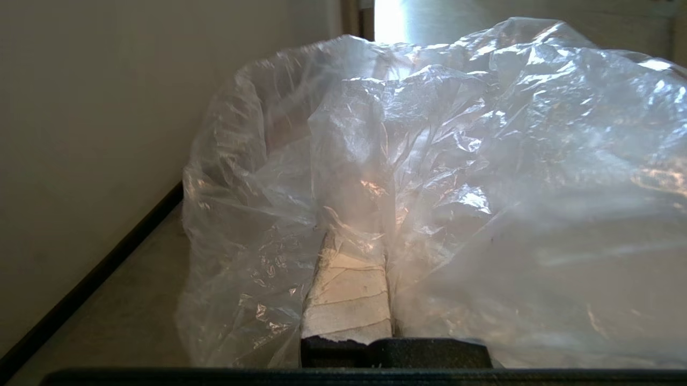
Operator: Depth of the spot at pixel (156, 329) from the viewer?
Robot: Somewhere near 78.6 centimetres.
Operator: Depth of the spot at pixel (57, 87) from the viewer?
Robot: Somewhere near 64.9 centimetres.
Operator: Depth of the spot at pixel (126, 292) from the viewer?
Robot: Somewhere near 85.3 centimetres.
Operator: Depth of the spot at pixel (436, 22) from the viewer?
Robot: Somewhere near 165.1 centimetres.
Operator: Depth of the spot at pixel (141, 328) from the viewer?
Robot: Somewhere near 79.1 centimetres.
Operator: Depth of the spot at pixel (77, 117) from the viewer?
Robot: Somewhere near 68.0 centimetres.
